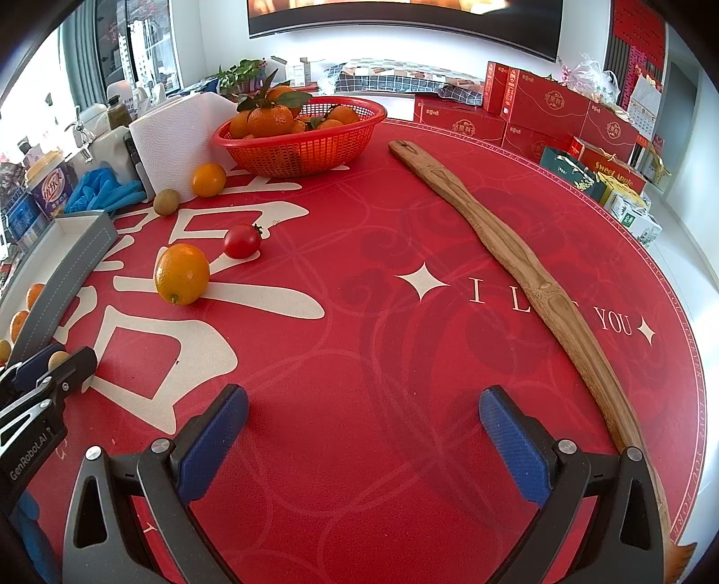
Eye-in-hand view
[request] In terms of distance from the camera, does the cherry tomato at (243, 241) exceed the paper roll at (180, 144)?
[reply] no
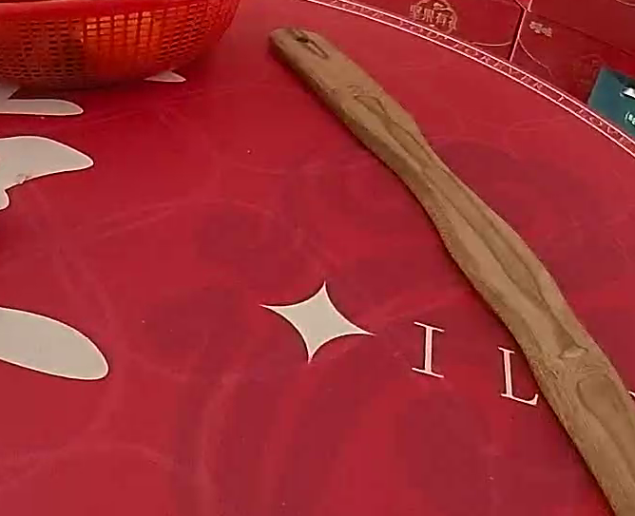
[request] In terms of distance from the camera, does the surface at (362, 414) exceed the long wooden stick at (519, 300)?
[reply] no
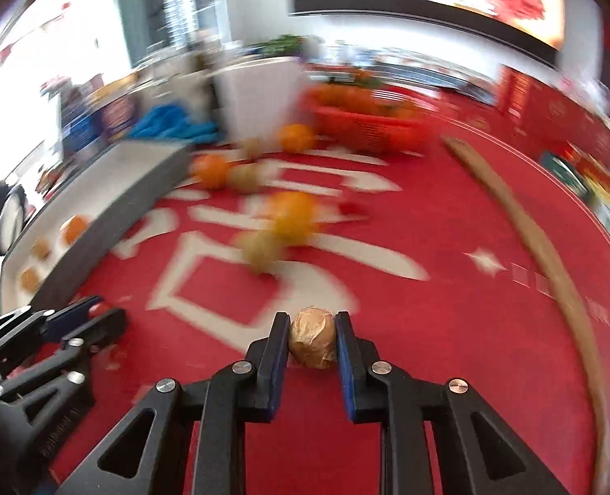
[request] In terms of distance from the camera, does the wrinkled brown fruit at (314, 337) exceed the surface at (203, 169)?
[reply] no
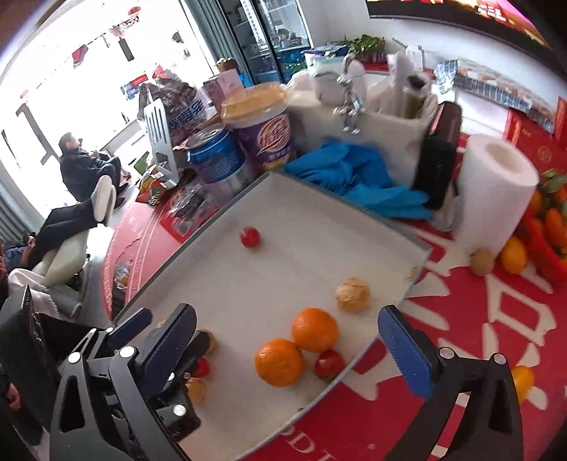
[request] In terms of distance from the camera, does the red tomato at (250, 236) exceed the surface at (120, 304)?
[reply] no
